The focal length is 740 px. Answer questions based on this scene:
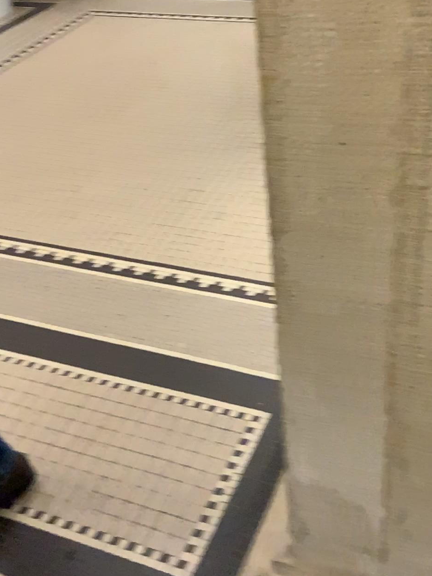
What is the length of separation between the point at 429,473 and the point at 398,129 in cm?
37

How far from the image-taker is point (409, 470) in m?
0.81

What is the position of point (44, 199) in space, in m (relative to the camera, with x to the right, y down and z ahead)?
(-0.67, -0.35, 2.91)

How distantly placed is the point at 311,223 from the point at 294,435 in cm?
37

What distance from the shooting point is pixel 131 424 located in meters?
1.89

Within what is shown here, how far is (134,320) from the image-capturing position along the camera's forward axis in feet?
7.35

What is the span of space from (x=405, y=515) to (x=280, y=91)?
1.63 ft

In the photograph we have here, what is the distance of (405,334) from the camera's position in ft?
2.28

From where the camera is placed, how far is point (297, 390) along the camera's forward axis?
1.03 metres

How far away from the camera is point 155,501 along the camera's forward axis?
5.57 ft

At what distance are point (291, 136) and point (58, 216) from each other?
2.11 meters

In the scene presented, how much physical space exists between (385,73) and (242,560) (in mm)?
1089

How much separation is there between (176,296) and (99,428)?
1.85ft

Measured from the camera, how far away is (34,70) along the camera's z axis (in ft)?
13.6

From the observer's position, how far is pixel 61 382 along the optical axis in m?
2.04

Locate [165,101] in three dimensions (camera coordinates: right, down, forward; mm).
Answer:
(-244, -908, 3585)

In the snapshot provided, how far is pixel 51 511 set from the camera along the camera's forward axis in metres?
1.71

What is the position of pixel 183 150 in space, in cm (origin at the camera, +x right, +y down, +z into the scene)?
(-14, -59, 314)
